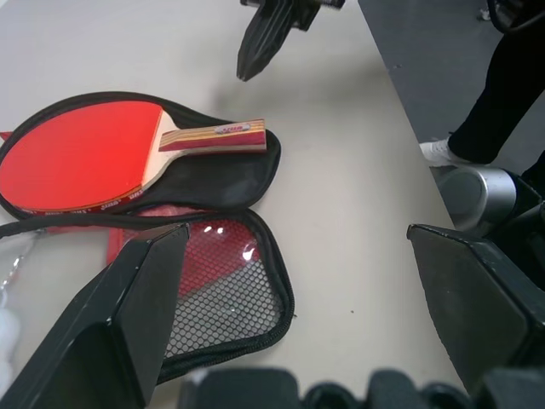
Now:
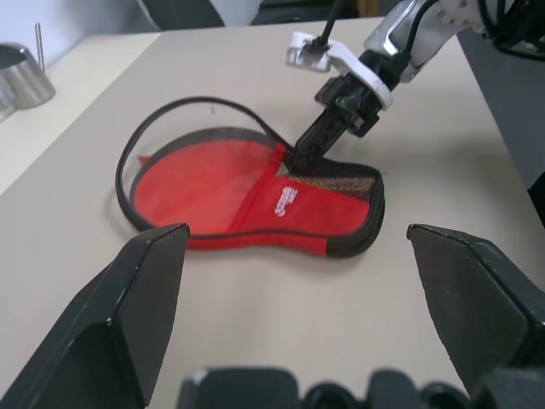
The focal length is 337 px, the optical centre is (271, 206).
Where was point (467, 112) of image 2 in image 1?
[362, 55]
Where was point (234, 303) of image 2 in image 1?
hidden
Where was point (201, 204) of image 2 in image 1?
[82, 179]
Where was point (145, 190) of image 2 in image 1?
[12, 170]
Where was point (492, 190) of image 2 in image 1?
[385, 131]
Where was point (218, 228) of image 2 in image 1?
[103, 203]
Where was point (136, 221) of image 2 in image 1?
[4, 207]
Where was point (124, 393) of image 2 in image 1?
on the gripper
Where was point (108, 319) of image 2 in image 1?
on the gripper
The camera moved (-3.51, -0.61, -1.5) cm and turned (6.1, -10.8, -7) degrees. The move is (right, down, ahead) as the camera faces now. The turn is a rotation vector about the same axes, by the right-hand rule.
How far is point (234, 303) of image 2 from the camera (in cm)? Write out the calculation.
In image 1: hidden, so can't triangulate
Depth by eye ≈ 26.3 cm
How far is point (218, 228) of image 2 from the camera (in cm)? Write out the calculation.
In image 1: (103, 203)
Lens distortion: small
With the camera's turn undone = (103, 203) rotated by (-6.1, 10.8, 7) degrees = (175, 223)
Shift in x = 175 − 218 = -43 px
Pixels from centre = 175 − 271 = -96 px
Depth = (focal length × move right − pixels from centre × move ahead) ÷ shift = (337 × (-3.51) − (-96) × (-1.5)) ÷ (-43) = (-1182.87 − 144) ÷ (-43) = -1326.87 ÷ (-43) = 30.9 cm
